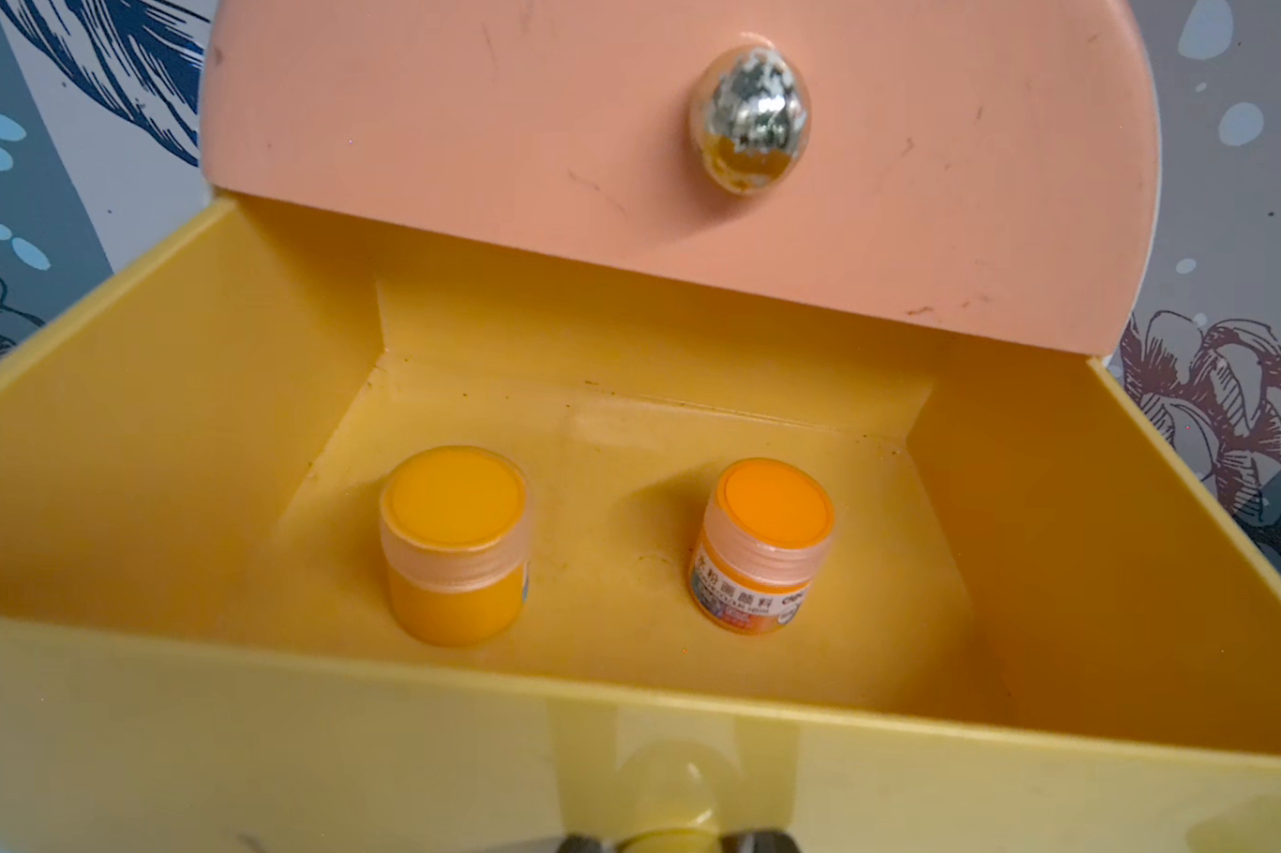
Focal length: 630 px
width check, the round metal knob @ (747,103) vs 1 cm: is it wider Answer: yes
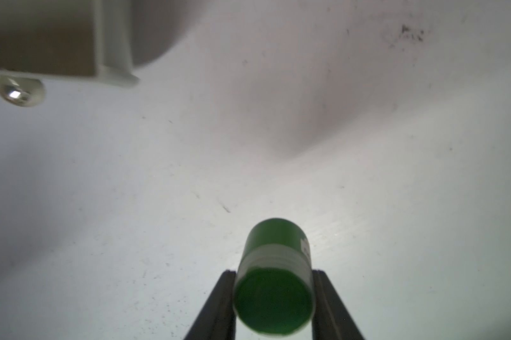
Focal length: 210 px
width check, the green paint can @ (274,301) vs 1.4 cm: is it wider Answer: yes
